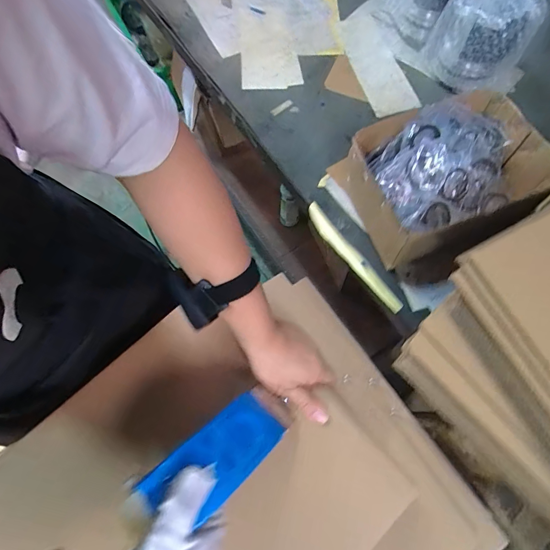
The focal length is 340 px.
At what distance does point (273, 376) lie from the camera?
35.8 centimetres

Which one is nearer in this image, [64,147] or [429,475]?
[64,147]

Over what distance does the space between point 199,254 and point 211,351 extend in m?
0.151

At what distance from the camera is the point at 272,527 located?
1.127ft

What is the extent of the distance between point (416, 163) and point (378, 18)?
0.375 meters

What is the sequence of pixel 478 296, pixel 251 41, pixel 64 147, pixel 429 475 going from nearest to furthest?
pixel 64 147 < pixel 478 296 < pixel 429 475 < pixel 251 41

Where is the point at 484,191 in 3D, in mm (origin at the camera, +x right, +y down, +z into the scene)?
(270, -107, 437)

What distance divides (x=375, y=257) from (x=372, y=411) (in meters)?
0.253

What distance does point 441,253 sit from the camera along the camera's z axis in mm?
436

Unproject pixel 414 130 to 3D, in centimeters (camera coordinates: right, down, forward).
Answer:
(17.0, -17.3, 41.9)

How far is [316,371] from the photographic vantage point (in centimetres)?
37.9

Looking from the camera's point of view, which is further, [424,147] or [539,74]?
[539,74]

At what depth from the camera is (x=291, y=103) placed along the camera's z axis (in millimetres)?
551

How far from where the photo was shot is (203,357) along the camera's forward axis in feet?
1.366

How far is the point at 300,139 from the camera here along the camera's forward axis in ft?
1.713

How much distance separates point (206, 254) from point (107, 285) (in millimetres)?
184

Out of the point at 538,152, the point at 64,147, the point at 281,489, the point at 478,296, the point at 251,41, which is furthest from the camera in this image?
the point at 251,41

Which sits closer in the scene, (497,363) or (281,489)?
(497,363)

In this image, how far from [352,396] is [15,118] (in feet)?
1.659

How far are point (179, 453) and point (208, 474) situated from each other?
33mm

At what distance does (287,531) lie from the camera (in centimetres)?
34.1

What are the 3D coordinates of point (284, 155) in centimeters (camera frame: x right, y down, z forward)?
(1.5, -17.3, 51.3)

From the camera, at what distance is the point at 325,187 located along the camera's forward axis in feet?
1.625
